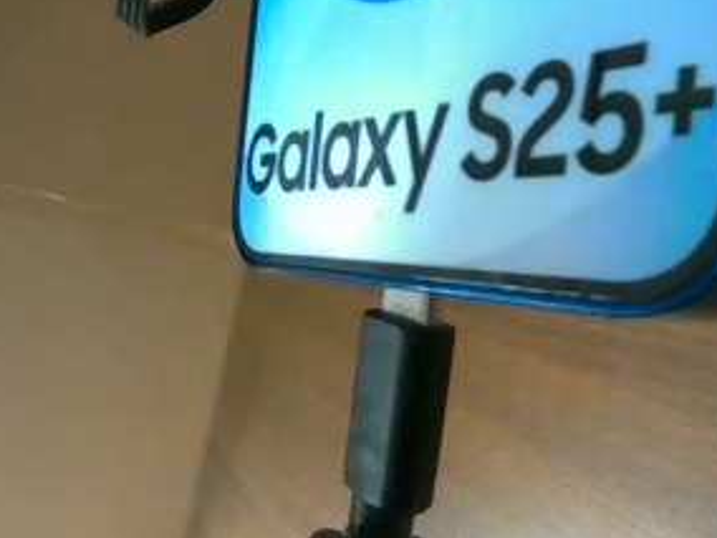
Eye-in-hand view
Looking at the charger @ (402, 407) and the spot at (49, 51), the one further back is the spot at (49, 51).
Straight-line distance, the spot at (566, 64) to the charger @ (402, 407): 4.0 centimeters.
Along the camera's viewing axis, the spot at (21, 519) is 86.0 centimeters out.
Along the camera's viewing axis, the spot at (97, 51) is 80.0 centimeters out.
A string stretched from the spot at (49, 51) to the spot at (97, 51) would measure 4.4 centimeters.
